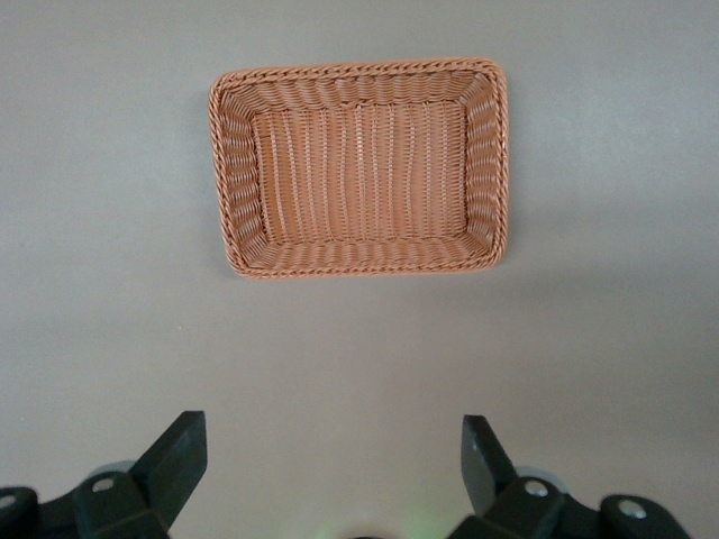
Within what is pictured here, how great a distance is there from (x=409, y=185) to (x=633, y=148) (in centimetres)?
29.3

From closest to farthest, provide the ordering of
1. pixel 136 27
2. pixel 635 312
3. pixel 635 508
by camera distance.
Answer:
pixel 635 508 → pixel 136 27 → pixel 635 312

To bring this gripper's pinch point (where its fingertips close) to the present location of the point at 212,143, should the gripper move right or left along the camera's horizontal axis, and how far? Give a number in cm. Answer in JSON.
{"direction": "left", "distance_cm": 16.7}

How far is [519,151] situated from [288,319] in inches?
15.25

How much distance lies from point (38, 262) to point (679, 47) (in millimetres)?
895

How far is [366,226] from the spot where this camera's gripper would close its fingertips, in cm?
44.3

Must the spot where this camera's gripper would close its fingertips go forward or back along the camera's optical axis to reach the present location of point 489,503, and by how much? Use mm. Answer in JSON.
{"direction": "back", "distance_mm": 49}

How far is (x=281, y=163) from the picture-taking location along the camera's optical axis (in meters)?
0.573

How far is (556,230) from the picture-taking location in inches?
23.01

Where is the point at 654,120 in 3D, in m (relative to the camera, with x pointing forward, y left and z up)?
(0.553, -0.373, 0.197)

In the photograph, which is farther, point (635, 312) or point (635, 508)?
point (635, 312)

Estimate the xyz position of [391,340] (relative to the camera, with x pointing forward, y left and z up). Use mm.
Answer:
(622, -41, -95)

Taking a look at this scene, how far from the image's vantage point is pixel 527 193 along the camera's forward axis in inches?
22.67

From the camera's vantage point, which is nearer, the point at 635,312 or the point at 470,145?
the point at 470,145

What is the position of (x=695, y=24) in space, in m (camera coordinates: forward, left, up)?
(0.529, -0.406, 0.305)

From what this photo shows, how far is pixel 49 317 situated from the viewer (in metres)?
0.630

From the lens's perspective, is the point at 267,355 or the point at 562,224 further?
the point at 267,355

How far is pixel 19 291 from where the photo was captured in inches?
24.52

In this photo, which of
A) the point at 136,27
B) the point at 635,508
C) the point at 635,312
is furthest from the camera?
the point at 635,312

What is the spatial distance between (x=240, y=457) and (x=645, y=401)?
608mm

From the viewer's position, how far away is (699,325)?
60.5 cm

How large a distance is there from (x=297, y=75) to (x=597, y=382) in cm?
57.9

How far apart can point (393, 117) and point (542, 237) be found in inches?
10.03

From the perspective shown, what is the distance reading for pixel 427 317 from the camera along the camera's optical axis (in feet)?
2.013

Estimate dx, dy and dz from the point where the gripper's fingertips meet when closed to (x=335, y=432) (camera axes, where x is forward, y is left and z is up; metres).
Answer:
(0.489, 0.031, -0.176)

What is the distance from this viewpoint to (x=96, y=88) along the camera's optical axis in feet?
1.851

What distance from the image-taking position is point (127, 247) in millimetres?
606
